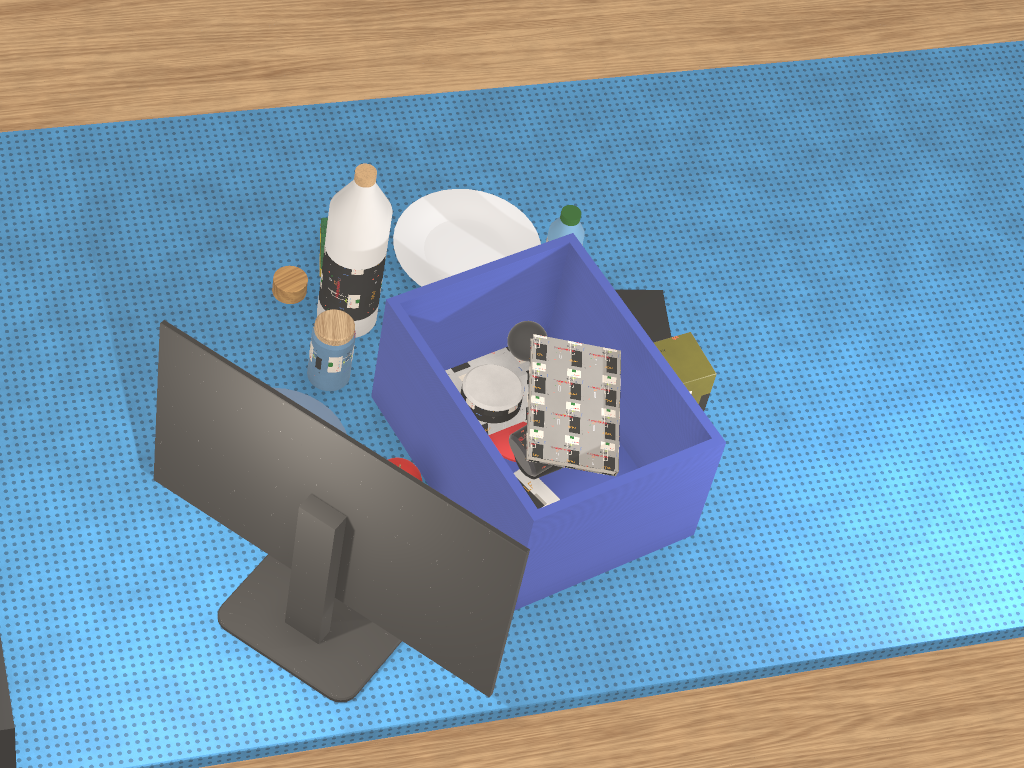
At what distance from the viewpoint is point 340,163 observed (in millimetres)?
3788

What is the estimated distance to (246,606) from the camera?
3271mm

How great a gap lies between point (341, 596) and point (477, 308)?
0.500 metres

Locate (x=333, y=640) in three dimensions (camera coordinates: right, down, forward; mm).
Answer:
(-236, 339, 3257)

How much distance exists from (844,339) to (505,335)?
532mm

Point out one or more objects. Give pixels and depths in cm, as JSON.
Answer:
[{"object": "monitor", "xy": [329, 533], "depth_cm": 305.2}, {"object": "bottle", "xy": [356, 250], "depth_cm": 342.8}]

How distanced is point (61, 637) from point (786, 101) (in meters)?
1.520

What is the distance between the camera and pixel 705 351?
3660 mm

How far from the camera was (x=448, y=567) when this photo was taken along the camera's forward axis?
2.998 m

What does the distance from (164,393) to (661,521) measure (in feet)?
2.335

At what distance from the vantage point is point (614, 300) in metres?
3.406

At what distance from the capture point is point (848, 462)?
3.570m

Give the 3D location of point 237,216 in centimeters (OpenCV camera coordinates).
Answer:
(-41.1, -25.1, 369.4)

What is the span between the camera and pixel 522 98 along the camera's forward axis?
12.881 feet

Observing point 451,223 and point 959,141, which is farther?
point 959,141

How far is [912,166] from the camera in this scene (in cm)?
395.4

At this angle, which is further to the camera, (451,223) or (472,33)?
(472,33)

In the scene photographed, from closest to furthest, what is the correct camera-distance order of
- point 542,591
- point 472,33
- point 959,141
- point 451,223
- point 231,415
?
point 231,415, point 542,591, point 451,223, point 959,141, point 472,33
